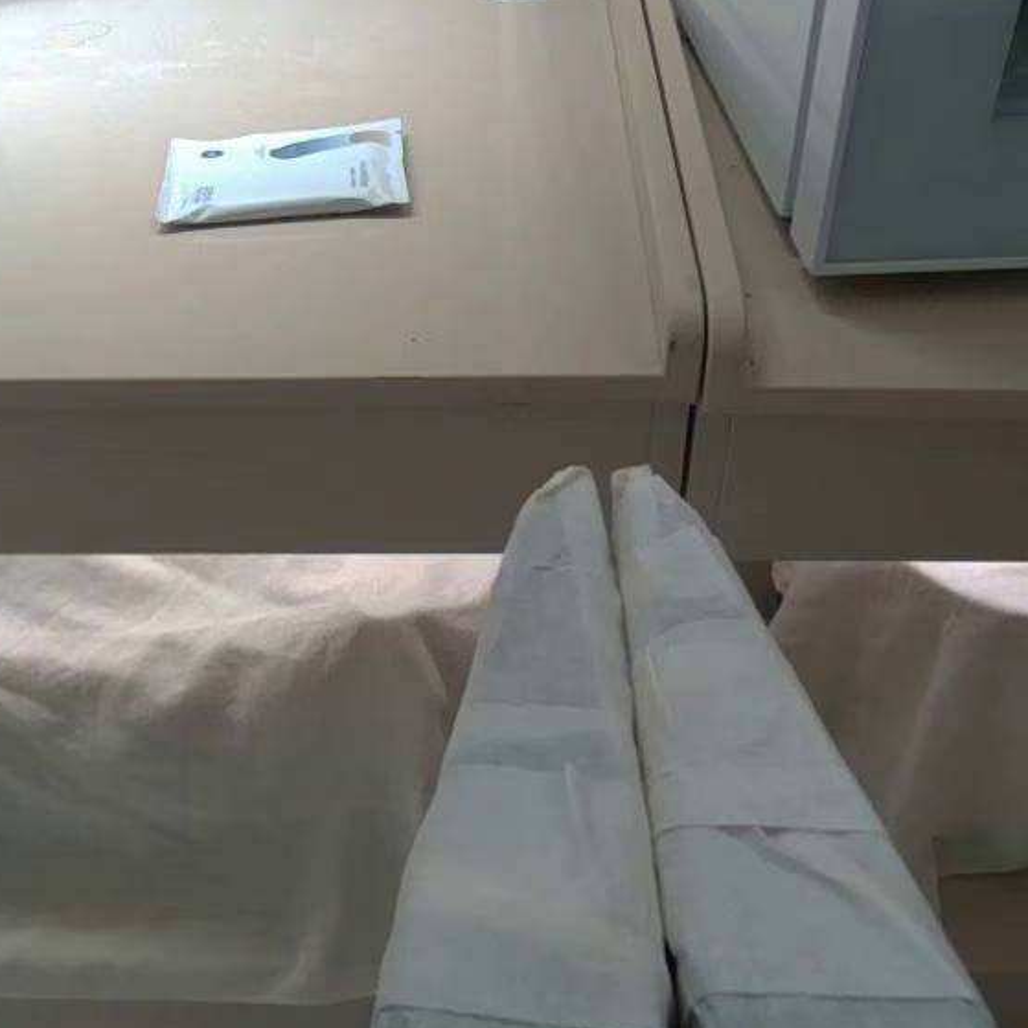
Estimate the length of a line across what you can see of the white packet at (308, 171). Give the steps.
Physical size ≈ 12.3 cm
Endpoints: (163, 185), (403, 162)
Apparent size = √((403 − 163)² + (185 − 162)²) = 241 px
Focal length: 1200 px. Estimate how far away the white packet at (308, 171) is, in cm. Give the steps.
Distance from the camera = focal length × physical size / apparent size = 1200 × 12.3 / 241 = 61.2 cm
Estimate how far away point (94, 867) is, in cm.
85.5
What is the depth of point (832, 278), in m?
0.542
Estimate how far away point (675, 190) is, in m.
0.546
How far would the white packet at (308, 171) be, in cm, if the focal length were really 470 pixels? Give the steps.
Distance from the camera = focal length × physical size / apparent size = 470 × 12.3 / 241 = 24.0 cm
